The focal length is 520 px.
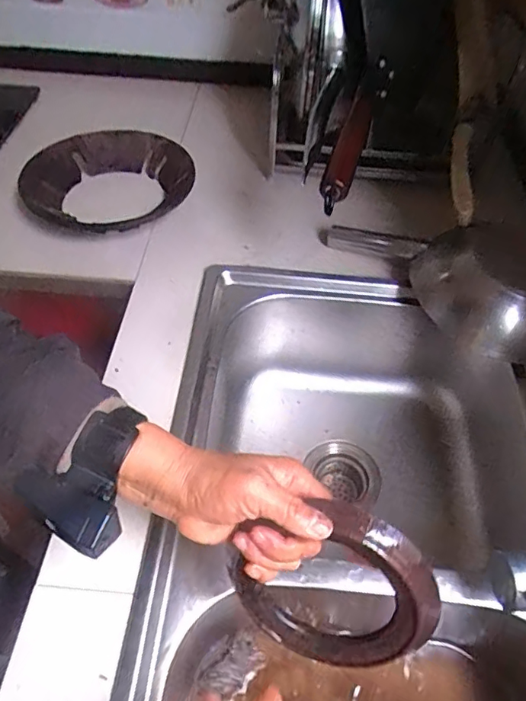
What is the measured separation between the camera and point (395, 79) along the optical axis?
24.70 inches

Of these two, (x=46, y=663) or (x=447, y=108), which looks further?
(x=447, y=108)

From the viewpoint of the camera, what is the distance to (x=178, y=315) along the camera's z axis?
679 millimetres

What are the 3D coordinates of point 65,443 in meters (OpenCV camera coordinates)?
(-0.135, 0.064, 0.353)

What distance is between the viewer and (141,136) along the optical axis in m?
0.832

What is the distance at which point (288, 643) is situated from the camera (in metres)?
0.394

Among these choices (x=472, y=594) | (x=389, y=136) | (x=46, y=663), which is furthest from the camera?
(x=389, y=136)

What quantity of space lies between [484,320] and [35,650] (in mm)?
563

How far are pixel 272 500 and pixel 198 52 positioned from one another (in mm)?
943

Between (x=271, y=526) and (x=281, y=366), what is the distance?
456mm

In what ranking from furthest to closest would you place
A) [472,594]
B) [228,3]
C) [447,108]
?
[228,3], [447,108], [472,594]

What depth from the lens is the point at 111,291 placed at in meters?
0.708

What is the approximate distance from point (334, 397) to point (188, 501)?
1.599ft

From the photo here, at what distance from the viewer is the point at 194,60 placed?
0.994 meters

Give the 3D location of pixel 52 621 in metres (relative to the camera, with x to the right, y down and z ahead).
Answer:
(-0.179, 0.230, 0.439)

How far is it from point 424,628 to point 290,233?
64.6 cm

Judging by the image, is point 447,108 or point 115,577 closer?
point 115,577

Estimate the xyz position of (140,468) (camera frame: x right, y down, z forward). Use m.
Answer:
(-0.083, 0.080, 0.352)

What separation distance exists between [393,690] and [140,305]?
20.97 inches

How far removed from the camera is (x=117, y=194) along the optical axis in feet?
2.762

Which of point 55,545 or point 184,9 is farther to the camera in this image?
point 184,9

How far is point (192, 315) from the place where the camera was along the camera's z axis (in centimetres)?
68.5

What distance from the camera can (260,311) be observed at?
0.707 m
